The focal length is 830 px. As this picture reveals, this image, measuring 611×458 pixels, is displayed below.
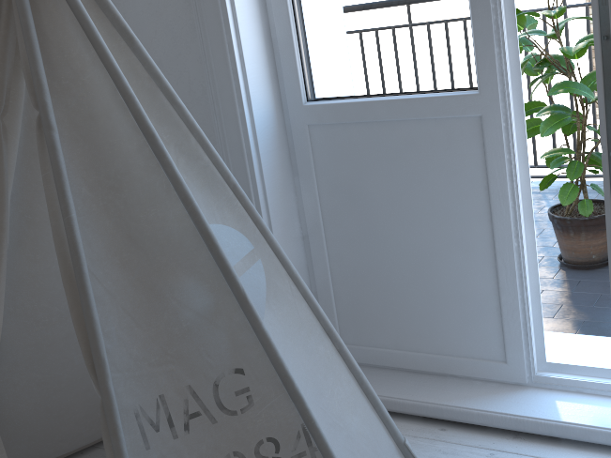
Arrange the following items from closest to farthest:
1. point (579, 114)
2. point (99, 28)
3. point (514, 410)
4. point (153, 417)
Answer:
point (153, 417)
point (99, 28)
point (514, 410)
point (579, 114)

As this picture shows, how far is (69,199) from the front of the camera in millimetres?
1393

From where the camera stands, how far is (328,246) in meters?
2.35

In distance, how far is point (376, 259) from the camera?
227cm

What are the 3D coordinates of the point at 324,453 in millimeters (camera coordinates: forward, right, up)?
(1514, 34, -405)

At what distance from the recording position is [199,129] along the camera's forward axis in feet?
5.42

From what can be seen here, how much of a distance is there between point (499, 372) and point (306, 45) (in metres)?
1.00

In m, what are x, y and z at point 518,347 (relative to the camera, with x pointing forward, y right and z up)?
(2.12, 0.54, -0.30)

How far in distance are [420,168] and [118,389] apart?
1.03 meters

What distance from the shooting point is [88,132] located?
150 cm

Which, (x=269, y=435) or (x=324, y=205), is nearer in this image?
(x=269, y=435)

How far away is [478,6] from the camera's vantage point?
1.90 meters

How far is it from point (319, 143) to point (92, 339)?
3.47ft

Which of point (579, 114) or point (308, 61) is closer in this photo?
point (308, 61)

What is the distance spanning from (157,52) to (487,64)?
0.92 m

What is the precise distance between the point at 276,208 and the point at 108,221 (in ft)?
2.76

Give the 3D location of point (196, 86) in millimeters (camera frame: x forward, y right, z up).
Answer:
(2259, -296, 387)

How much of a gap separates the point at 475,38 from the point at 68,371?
4.20ft

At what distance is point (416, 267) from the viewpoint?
87.2 inches

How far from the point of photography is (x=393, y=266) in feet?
7.39

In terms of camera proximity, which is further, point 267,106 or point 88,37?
point 267,106

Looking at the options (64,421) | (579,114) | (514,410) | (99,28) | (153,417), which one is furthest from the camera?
(579,114)

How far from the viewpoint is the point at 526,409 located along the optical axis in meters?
2.04
